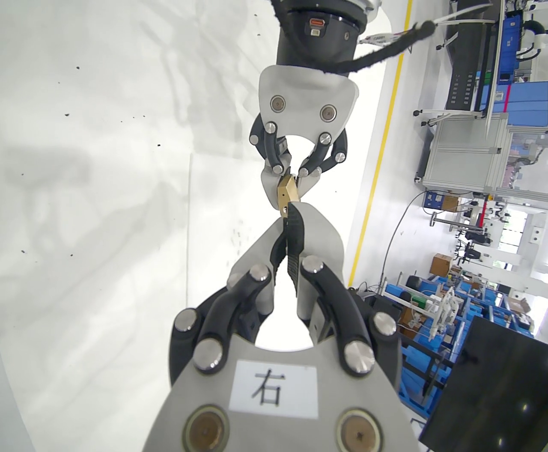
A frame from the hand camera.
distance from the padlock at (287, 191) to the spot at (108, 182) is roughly 19.3 cm
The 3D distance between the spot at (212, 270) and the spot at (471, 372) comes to 246.8 cm.
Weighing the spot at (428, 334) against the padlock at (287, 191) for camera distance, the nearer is the padlock at (287, 191).
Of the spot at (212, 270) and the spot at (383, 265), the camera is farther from the spot at (383, 265).
